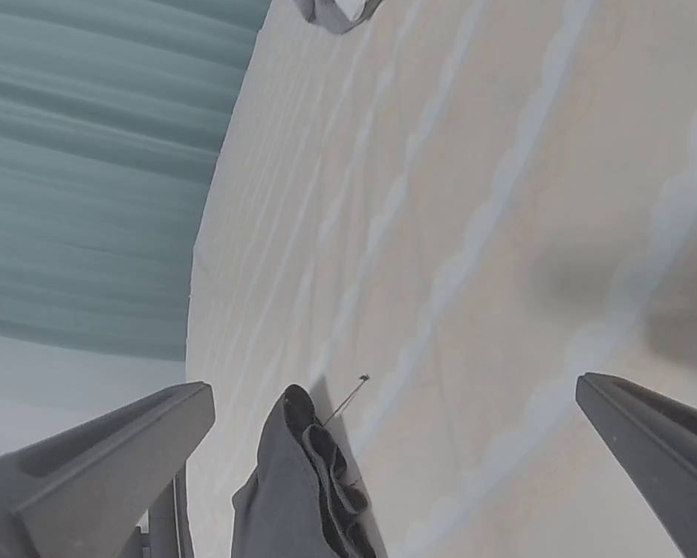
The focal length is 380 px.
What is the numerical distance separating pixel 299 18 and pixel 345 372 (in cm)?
59.1

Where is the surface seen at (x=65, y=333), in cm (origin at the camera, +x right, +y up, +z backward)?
(-179.2, -41.3, -220.0)

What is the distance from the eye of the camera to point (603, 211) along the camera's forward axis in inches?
4.51

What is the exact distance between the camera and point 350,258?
0.928 ft

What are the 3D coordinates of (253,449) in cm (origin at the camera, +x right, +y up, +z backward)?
(-11.6, -21.1, -46.5)

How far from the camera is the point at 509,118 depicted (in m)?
0.15

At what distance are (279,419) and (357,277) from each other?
11.6cm

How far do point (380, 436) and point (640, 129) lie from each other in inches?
8.11

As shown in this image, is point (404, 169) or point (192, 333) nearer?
point (404, 169)

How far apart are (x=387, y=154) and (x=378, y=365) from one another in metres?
0.14

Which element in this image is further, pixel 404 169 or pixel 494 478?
pixel 404 169

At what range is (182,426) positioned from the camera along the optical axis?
85mm

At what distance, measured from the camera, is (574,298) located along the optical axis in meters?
0.12

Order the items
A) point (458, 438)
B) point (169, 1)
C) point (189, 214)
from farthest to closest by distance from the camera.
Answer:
1. point (189, 214)
2. point (169, 1)
3. point (458, 438)

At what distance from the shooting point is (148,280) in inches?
81.21

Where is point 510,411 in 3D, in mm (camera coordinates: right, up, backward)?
(63, -55, -147)

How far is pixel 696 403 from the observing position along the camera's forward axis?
0.09 metres

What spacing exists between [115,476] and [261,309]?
0.43 m

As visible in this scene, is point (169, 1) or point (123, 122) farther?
point (123, 122)

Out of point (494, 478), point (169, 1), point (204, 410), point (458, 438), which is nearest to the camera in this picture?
point (204, 410)

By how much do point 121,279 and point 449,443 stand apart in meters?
2.25

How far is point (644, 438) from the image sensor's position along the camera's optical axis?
0.205 ft

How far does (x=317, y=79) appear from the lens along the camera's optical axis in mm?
415
